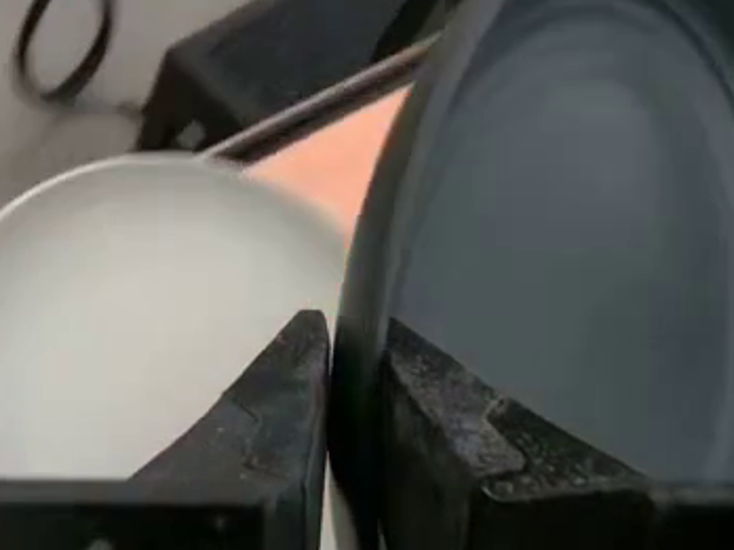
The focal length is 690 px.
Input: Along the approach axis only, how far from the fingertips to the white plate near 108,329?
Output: 0.154 m
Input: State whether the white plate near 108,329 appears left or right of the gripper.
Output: Left
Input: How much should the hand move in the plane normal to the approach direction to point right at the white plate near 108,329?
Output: 0.082 m left and 0.079 m down
